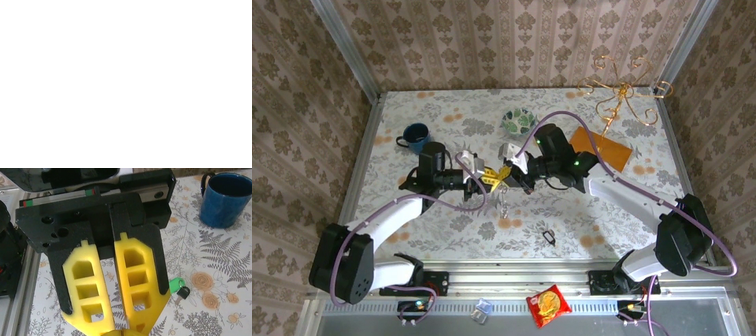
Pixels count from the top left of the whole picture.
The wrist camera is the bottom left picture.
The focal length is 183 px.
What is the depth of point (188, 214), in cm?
44.8
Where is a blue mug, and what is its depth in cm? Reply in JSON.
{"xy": [226, 199], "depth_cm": 34.6}
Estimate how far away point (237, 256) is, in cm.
36.6
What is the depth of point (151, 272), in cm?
10.6
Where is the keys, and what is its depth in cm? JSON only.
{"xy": [176, 286], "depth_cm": 33.2}
